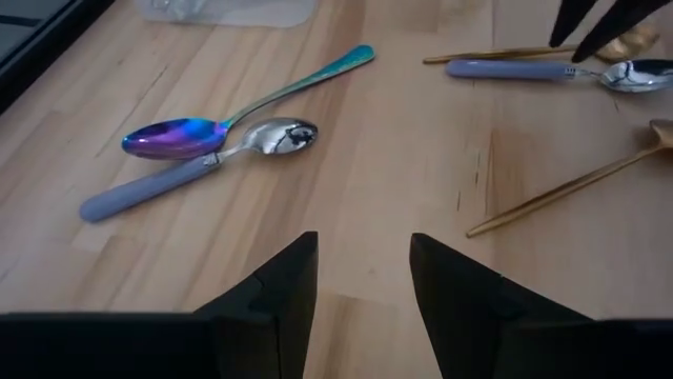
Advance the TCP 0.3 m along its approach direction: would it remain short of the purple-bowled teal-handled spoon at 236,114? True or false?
false
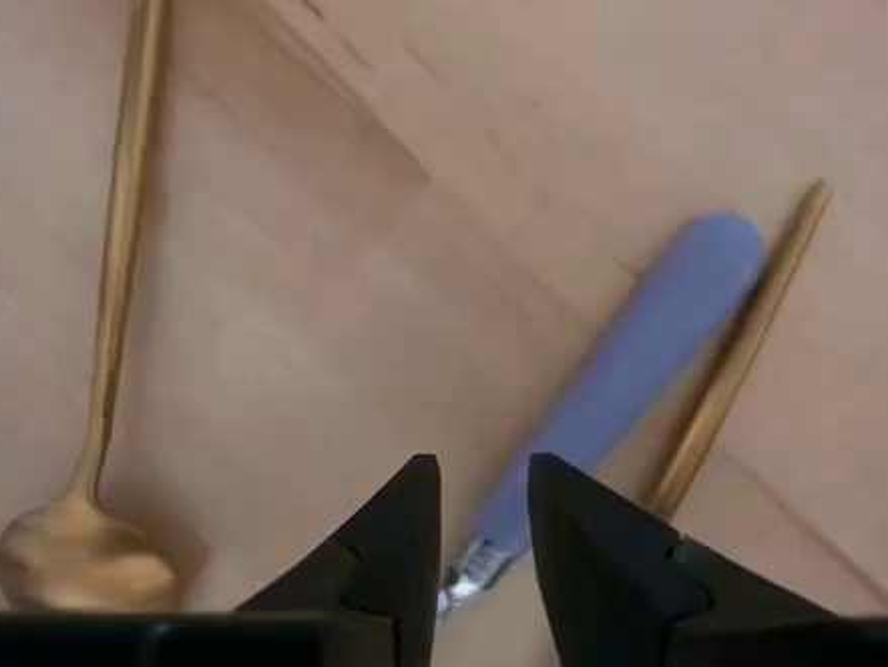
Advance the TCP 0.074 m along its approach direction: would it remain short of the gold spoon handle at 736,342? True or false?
false
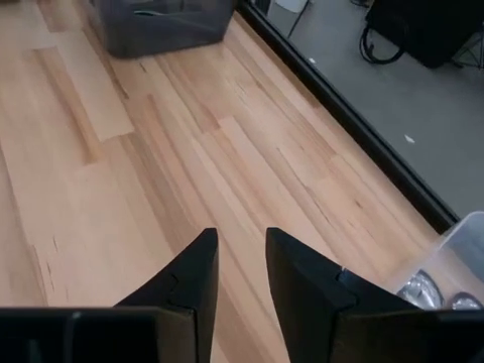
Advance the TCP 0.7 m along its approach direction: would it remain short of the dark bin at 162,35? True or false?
false
